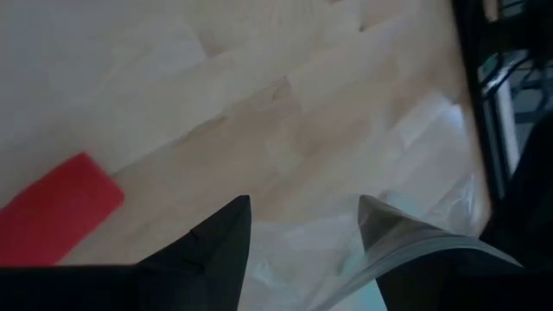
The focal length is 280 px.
Could you figure out which of the surface at column 368, row 229 and the red bandage located at column 56, row 212 is farther away?
red bandage located at column 56, row 212

I'd like the distance from the camera to the surface at column 22, row 95. (Unit: centimeters) Digits only.
16.7

At what distance from the camera does the surface at column 369, row 166 appear, in centimeters? Digits only.
36.0

The surface at column 22, row 95 and the red bandage located at column 56, row 212: distance, in centimeters? Digits only.
7.4

how about the surface at column 404, row 97, is it farther than 20 cm from the camera
True or false?
true

how far away is the surface at column 55, row 298 from the camera in this shot
(Unit: centimeters) Digits only.
3.6

